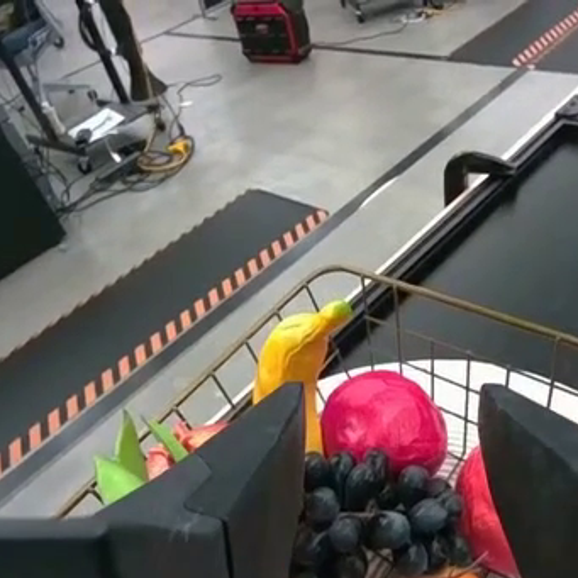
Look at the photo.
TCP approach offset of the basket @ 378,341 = 348 millimeters.
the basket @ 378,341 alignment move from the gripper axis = Right by 19 millimeters, down by 135 millimeters.
